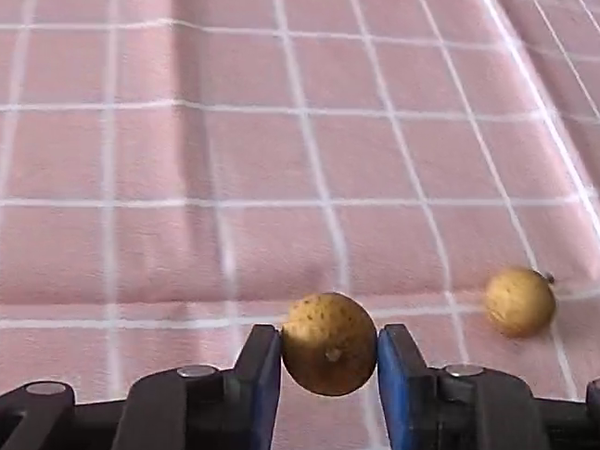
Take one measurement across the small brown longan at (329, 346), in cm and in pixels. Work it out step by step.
Physical size ≈ 2.2 cm
Opposite edges: (327, 293), (332, 397)
Size in the image = sqrt((332 - 327)^2 + (397 - 293)^2) = 104 px
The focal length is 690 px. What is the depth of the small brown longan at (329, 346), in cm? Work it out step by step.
Distance = focal length * physical size / size in the image = 690 * 2.2 / 104 = 14.6 cm
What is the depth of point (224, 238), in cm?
22.8
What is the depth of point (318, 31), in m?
0.307
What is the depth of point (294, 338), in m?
0.140
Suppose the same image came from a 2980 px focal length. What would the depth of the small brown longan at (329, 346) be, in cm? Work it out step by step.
Distance = focal length * physical size / size in the image = 2980 * 2.2 / 104 = 63.0 cm
